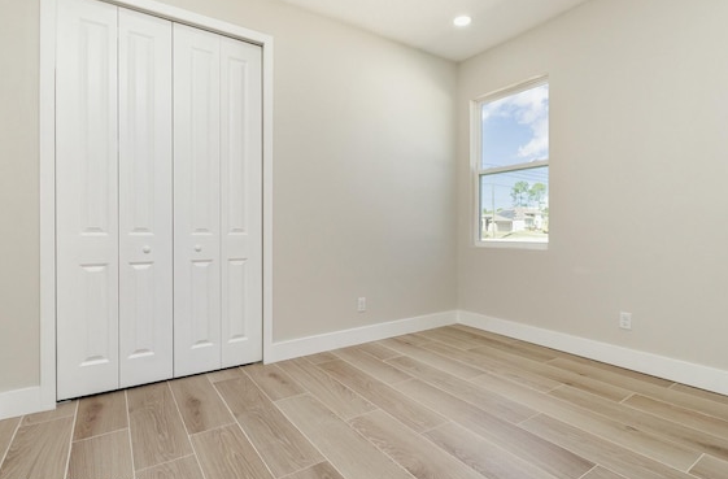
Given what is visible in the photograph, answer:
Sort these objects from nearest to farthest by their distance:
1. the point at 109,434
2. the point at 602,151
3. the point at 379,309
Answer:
the point at 109,434 → the point at 602,151 → the point at 379,309

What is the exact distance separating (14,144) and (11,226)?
1.40 feet

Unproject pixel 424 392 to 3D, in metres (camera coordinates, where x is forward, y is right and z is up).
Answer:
(2.30, 0.37, -0.92)

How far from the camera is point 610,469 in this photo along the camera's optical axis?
1.51 metres

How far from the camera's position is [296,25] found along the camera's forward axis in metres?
2.98

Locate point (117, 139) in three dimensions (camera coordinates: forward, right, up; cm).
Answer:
(238, -146, 60)

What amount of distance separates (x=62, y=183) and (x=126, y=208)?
321 mm

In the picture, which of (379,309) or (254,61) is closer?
(254,61)

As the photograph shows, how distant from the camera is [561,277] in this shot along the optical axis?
305 cm

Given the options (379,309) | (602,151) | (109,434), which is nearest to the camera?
(109,434)

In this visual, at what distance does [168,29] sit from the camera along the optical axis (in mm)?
2526

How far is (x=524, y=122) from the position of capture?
343 cm

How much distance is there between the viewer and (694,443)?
1.67 metres

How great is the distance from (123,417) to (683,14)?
13.1 feet

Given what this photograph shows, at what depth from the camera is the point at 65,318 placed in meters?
2.25

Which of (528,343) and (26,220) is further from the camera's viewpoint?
(528,343)

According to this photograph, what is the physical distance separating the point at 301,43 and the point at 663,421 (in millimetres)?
3342

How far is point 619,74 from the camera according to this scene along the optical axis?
8.72 ft

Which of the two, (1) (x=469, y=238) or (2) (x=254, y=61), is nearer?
(2) (x=254, y=61)

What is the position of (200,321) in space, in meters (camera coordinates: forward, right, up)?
(2.65, -1.09, -0.55)

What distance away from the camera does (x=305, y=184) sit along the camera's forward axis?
3029 millimetres

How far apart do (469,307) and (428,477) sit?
2.54 m

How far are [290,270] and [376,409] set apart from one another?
4.20 feet
